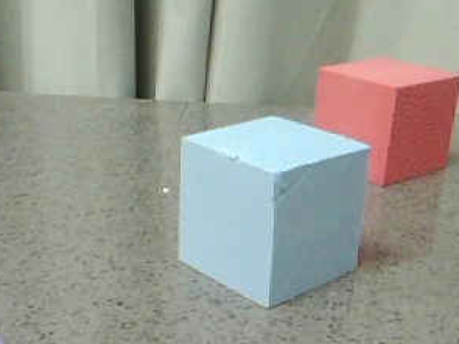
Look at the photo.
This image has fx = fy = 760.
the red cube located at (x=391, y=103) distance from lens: 0.44 m.
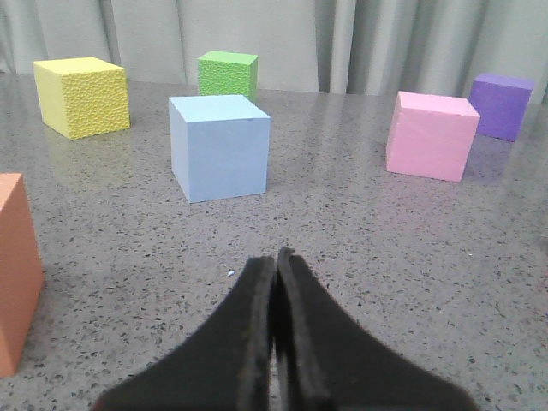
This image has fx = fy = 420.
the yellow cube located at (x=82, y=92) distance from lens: 0.38 m.
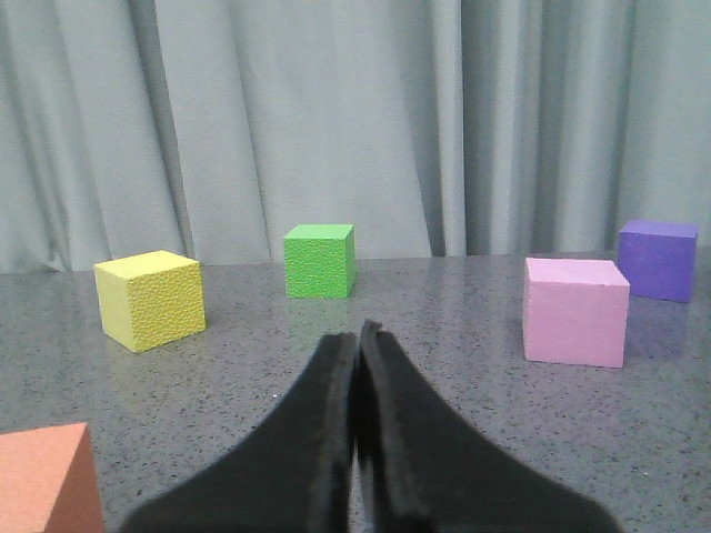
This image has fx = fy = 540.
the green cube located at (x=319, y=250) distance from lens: 0.51 m.
